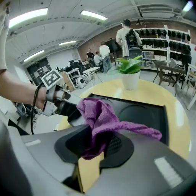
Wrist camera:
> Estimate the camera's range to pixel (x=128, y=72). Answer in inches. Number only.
9.1
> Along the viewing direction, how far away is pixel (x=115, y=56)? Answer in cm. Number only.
291.5
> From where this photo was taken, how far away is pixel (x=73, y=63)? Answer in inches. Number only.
117.7
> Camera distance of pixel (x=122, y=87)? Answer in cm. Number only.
33.6
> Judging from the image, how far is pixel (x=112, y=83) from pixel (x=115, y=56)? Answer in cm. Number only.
355.2
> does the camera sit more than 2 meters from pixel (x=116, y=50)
Yes.
